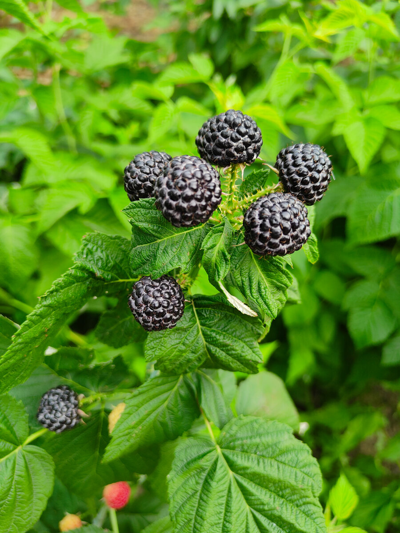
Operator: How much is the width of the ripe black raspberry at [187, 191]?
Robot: 0.014 metres
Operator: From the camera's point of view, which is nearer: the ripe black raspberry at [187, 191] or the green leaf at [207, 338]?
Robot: The ripe black raspberry
